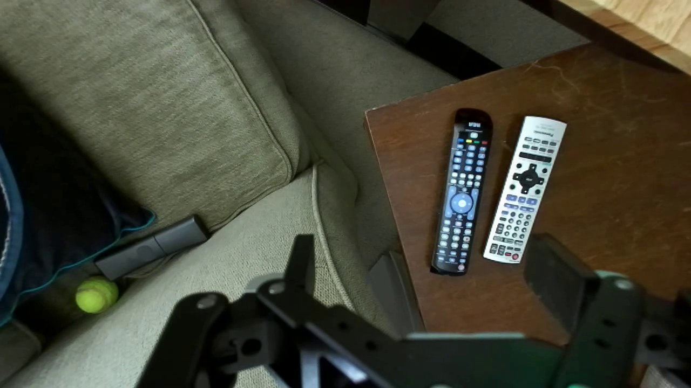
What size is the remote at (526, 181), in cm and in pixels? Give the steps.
True span ≈ 19.2 cm
Opposite edges: (501, 262), (546, 118)
Span in the image = √((546 − 501)² + (262 − 118)²) = 151 px
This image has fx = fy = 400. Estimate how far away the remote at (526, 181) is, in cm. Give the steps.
Depth = focal length × true span / span in the image = 400 × 19.2 / 151 = 50.9 cm
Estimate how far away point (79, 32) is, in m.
0.604
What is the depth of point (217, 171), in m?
0.664
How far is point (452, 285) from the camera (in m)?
0.558
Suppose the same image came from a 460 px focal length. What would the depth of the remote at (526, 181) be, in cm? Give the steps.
Depth = focal length × true span / span in the image = 460 × 19.2 / 151 = 58.5 cm
